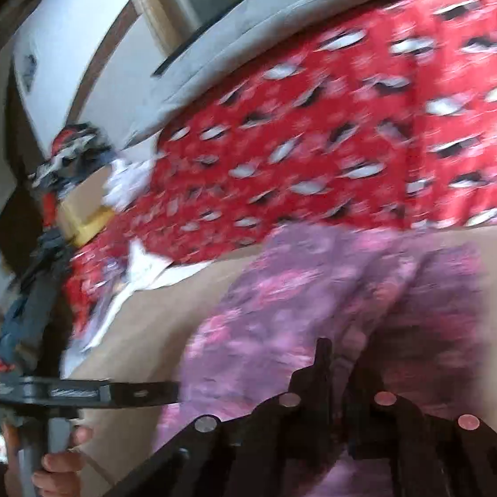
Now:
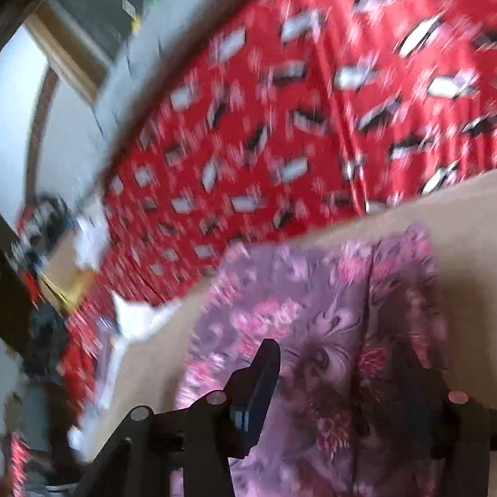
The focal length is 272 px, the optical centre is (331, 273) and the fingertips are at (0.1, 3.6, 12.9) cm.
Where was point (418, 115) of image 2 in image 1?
[488, 156]
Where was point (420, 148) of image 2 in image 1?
[482, 185]
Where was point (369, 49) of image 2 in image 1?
[468, 88]
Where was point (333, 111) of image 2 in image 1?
[419, 130]
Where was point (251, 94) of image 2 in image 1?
[350, 91]
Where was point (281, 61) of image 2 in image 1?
[387, 71]
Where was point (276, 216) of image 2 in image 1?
[332, 208]
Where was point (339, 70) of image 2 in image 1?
[435, 97]
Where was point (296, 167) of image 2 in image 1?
[368, 169]
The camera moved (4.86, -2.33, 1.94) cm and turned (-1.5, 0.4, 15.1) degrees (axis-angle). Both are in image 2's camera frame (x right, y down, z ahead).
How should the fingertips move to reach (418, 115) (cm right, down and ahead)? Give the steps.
Match in image 1: (488, 156)
Lens distortion: too large to triangulate
Estimated depth ≈ 23.4 cm
Right of the camera ≈ 8.9 cm
Down from the camera ≈ -16.1 cm
Offset = (right, down, depth) − fingertips = (8.9, -16.1, 23.4) − (0.1, 3.6, 12.9) = (8.8, -19.7, 10.5) cm
Between the fingers? no
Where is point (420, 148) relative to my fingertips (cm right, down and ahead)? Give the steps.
Match in image 1: (482, 185)
Lens distortion: too large to triangulate
Estimated depth ≈ 26.2 cm
Right of the camera ≈ 9.7 cm
Down from the camera ≈ -13.6 cm
Offset = (right, down, depth) − fingertips = (9.7, -13.6, 26.2) − (0.1, 3.6, 12.9) = (9.6, -17.2, 13.3) cm
Between the fingers? no
